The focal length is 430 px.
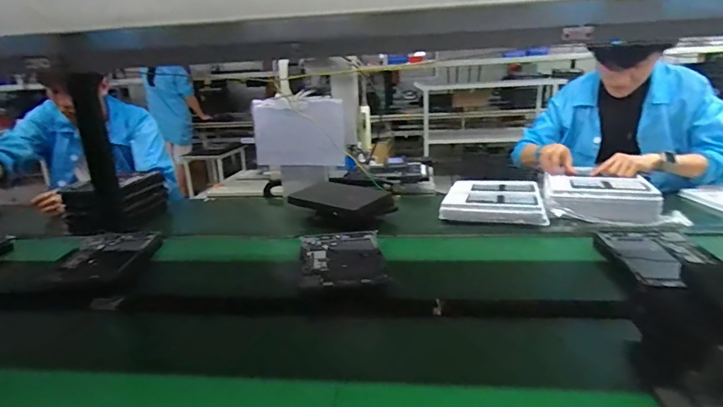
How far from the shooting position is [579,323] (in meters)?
0.681

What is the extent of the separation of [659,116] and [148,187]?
4.938 feet

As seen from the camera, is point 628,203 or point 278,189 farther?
point 278,189

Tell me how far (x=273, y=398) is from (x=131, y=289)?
0.423 m

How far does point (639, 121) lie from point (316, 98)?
966mm

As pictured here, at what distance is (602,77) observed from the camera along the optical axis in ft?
4.239

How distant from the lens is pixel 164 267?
871 millimetres

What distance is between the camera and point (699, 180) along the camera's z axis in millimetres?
1188

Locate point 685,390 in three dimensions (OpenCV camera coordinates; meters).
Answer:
(0.353, 0.204, 0.466)

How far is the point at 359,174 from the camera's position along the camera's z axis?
1.462 meters

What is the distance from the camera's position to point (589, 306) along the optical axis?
67.4cm

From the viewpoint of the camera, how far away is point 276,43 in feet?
3.225

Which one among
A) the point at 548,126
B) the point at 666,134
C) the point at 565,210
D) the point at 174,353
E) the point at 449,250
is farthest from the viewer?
the point at 548,126

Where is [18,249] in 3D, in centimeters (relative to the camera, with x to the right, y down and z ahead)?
(-78.5, 10.4, 97.8)

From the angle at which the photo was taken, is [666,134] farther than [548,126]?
No

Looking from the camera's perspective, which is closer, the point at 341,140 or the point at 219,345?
the point at 219,345

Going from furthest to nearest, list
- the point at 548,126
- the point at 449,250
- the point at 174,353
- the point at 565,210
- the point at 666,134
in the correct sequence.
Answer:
1. the point at 548,126
2. the point at 666,134
3. the point at 565,210
4. the point at 449,250
5. the point at 174,353

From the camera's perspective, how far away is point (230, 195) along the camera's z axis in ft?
5.029

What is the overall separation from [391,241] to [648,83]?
936 millimetres

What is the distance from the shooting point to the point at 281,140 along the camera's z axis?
1366 mm

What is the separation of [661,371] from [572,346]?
7.38 inches

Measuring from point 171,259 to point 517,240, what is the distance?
2.548ft

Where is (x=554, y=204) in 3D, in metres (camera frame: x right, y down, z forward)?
(0.474, 0.002, 1.052)
